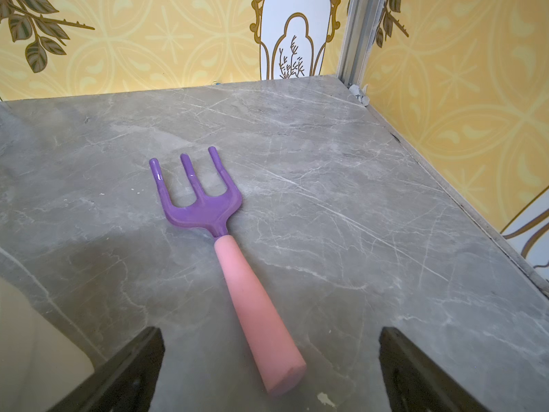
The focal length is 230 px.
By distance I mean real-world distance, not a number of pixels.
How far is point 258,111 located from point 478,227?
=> ~0.300 metres
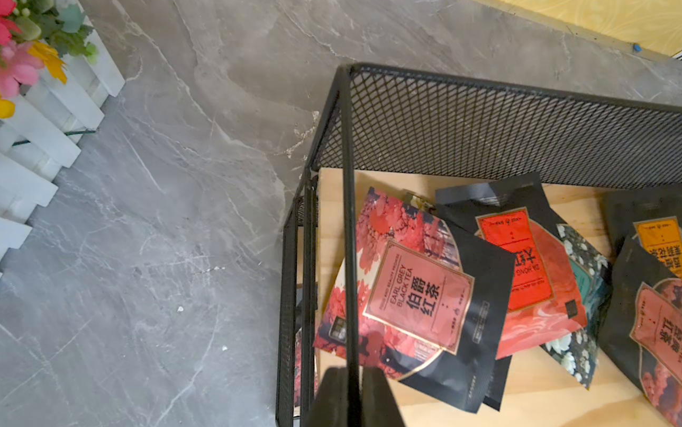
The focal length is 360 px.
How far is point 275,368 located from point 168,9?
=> ~0.359 metres
